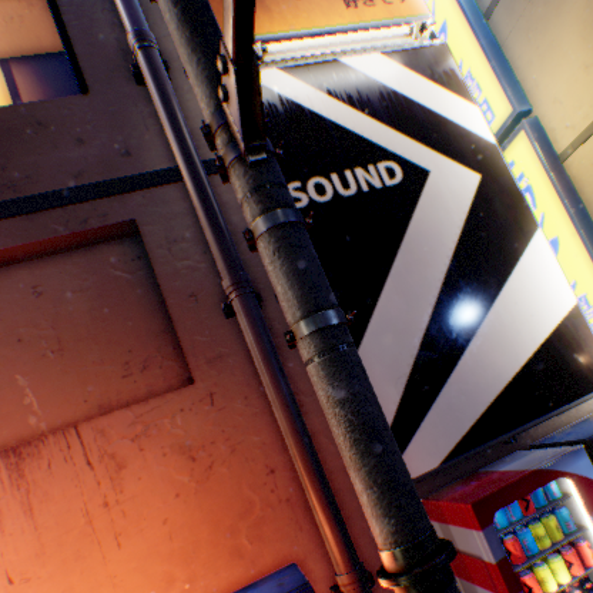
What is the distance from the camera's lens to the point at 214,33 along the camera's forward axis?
2077 millimetres

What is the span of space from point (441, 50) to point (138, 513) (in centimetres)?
574

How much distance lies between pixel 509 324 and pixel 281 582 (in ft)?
10.3

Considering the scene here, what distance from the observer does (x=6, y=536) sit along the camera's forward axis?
3.37 m

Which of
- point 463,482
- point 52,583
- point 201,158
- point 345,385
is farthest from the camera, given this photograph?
point 201,158

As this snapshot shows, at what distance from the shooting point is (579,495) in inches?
122

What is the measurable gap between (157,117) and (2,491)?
11.7 feet

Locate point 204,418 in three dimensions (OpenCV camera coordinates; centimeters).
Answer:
(-77, 105, 385)

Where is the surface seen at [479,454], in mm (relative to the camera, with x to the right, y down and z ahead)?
(1742, 1495, 4012)

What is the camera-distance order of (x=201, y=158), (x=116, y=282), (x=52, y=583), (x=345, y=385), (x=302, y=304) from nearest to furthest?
(x=345, y=385)
(x=302, y=304)
(x=52, y=583)
(x=116, y=282)
(x=201, y=158)

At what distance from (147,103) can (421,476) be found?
440 centimetres

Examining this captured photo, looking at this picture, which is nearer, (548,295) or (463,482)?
(463,482)

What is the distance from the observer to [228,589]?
11.1 feet

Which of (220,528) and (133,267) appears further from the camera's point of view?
(133,267)

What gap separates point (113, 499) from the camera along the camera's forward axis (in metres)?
3.54

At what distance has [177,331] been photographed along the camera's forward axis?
4.11 m

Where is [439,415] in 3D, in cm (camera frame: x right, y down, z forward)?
(130, 108, 391)

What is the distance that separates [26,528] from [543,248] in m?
5.33

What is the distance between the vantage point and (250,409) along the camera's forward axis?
12.9 ft

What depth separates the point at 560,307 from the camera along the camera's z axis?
4502 millimetres

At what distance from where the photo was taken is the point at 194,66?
2038 mm

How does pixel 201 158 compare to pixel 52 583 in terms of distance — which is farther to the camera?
pixel 201 158

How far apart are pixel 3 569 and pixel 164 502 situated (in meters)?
1.15
